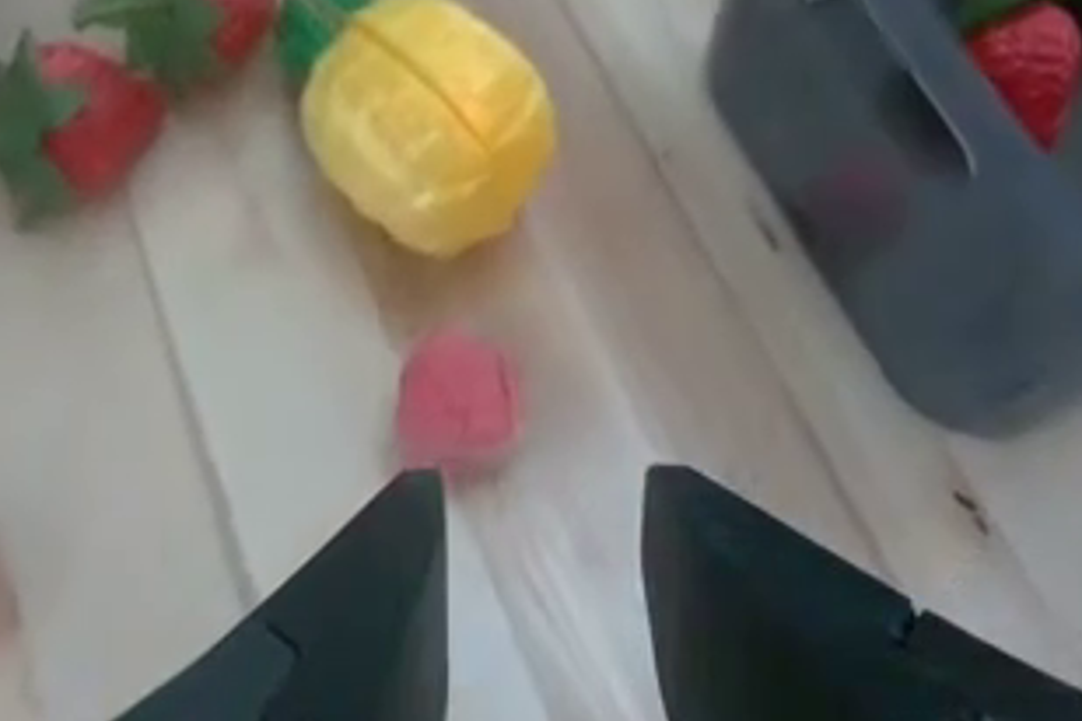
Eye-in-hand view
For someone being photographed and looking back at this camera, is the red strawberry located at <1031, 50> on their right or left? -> left
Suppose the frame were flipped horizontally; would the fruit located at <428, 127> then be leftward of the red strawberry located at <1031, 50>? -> no
